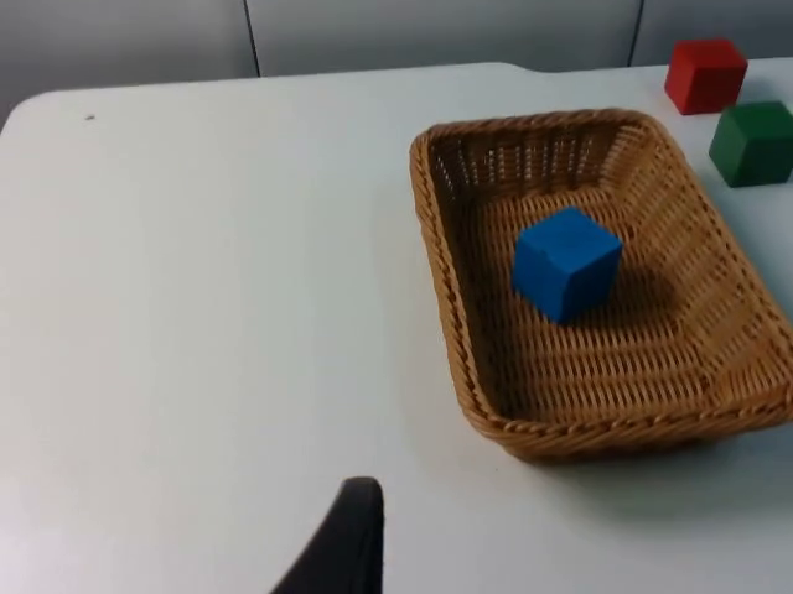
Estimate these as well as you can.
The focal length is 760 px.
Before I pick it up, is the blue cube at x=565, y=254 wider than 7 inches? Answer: No.
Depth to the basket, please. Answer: 20.0 inches.
